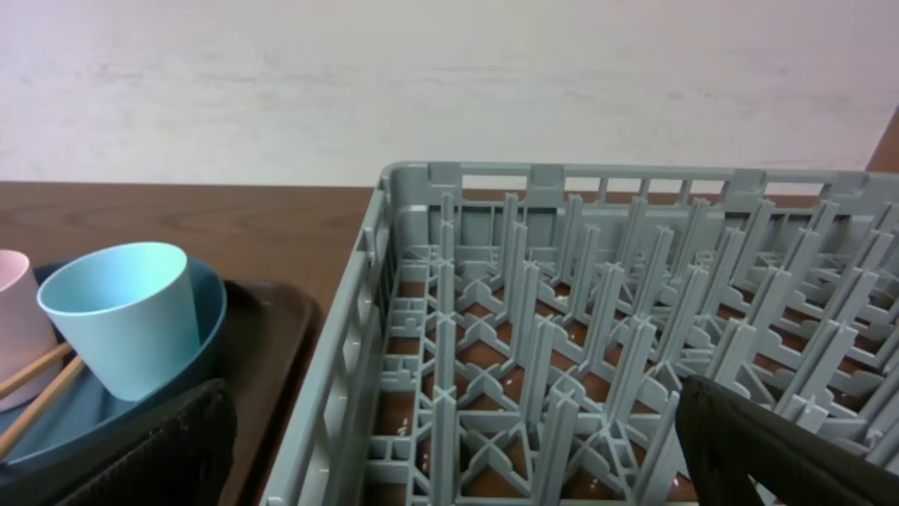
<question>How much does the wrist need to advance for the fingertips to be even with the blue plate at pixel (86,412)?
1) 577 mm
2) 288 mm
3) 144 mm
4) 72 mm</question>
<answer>3</answer>
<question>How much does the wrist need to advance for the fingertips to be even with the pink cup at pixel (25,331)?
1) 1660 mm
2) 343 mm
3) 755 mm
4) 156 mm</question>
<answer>4</answer>
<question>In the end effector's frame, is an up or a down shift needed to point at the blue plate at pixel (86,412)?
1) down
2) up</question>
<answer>1</answer>
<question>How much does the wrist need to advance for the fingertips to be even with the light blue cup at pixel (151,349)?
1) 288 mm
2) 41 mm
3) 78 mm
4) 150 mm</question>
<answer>4</answer>
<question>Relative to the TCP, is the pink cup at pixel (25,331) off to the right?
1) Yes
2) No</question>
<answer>2</answer>
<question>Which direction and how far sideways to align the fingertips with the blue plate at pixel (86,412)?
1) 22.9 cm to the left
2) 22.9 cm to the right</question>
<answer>1</answer>
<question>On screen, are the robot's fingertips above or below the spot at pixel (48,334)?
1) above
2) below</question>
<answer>2</answer>
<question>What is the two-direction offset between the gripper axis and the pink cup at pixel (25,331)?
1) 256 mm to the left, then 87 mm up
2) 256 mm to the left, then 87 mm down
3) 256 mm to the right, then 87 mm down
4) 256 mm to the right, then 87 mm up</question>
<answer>2</answer>
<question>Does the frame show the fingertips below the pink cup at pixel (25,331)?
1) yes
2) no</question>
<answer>1</answer>
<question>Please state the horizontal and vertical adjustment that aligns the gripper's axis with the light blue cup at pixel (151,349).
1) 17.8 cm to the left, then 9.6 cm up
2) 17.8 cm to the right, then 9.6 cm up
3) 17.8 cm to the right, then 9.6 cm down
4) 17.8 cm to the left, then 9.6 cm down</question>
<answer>4</answer>
